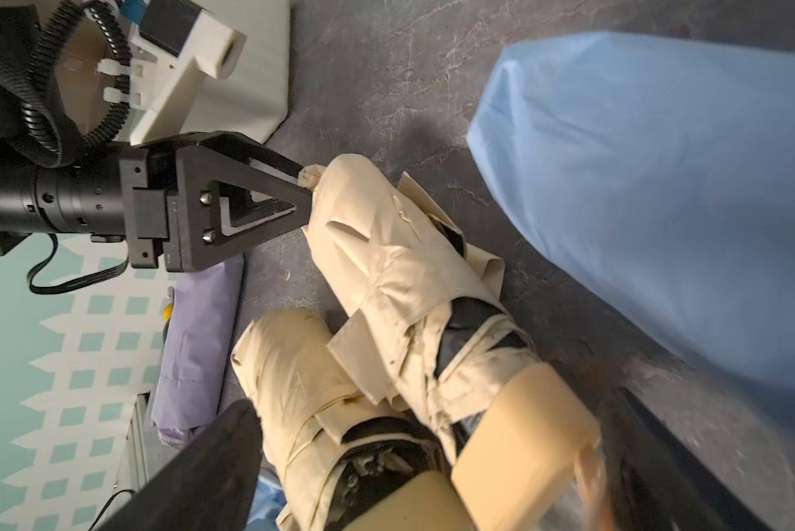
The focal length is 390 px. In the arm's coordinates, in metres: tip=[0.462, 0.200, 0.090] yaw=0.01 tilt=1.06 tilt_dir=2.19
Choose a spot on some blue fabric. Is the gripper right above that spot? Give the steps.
Blue fabric: pixel (751, 192)
Spot straight below the gripper: (489, 419)
Gap right in the image: about 0.069 m
Gap up in the image: about 0.047 m
Image right, in the arm's axes = (cos(yaw), sin(yaw)) = (cos(0.01), sin(0.01)) = (1.000, 0.010)
Image up, in the arm's axes = (-sin(yaw), cos(yaw)) = (-0.010, 1.000)
Move = gap right * image right + gap up * image up = 0.069 * (1.000, 0.010) + 0.047 * (-0.010, 1.000) = (0.069, 0.048) m
Goal = tip + move = (0.462, 0.200) + (0.069, 0.048) = (0.531, 0.248) m
Distance to move = sqrt(0.069^2 + 0.048^2) = 0.084 m
Lined up (within 0.02 m)? 0.084 >= 0.02, so no
